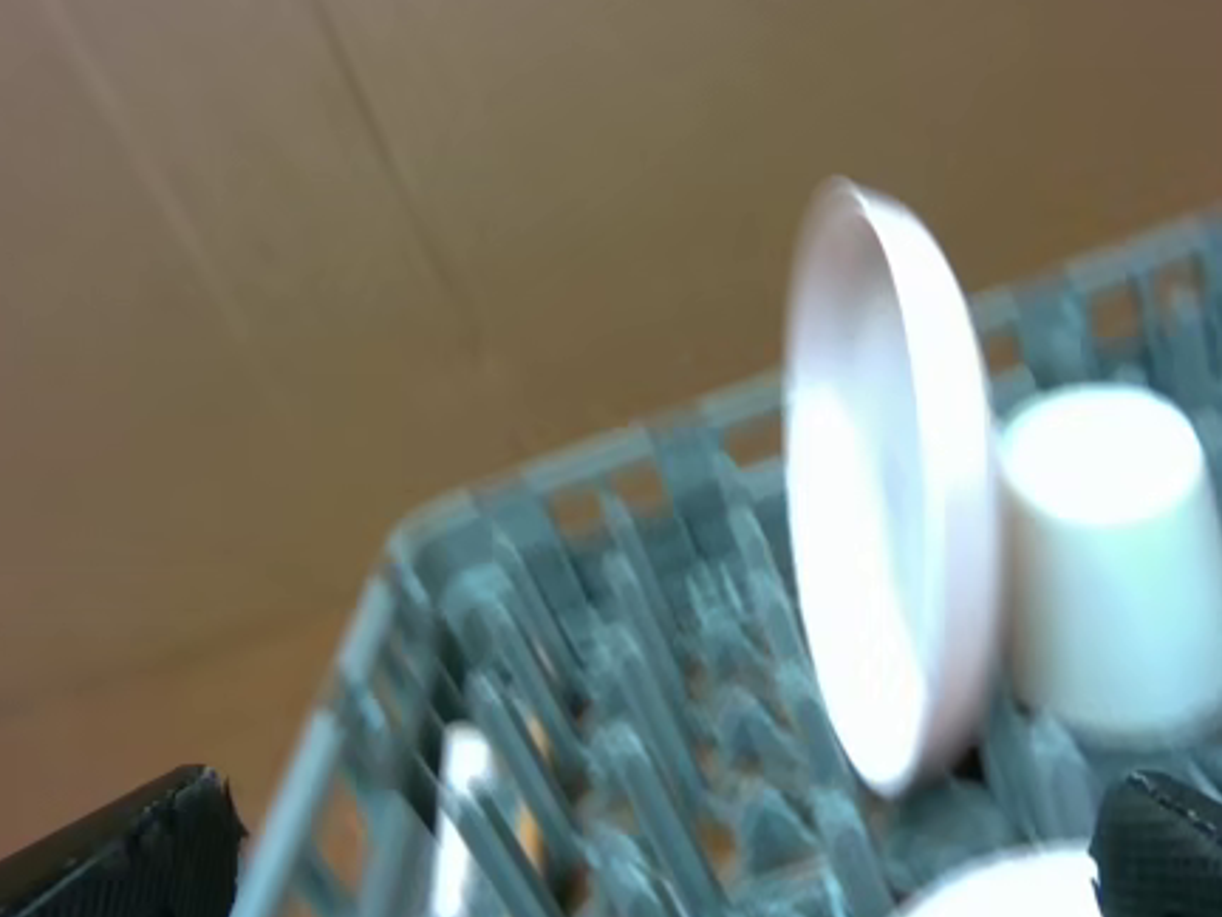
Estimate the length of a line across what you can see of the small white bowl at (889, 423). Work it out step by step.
Actual size ≈ 16.4 cm
Edge pixels: (866, 193), (916, 777)
Apparent size = √((916 - 866)² + (777 - 193)²) = 586 px
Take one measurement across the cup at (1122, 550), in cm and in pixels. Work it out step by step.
Actual size ≈ 11.0 cm
Edge pixels: (1113, 387), (1134, 745)
Apparent size = √((1134 - 1113)² + (745 - 387)²) = 359 px
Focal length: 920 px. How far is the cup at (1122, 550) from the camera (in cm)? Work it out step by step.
Depth = focal length · actual size / apparent size = 920 · 11.0 / 359 = 28.2 cm
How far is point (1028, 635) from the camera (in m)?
0.279
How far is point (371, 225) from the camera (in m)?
0.566
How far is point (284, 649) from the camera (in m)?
0.653
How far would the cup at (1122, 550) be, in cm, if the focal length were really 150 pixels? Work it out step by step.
Depth = focal length · actual size / apparent size = 150 · 11.0 / 359 = 4.6 cm
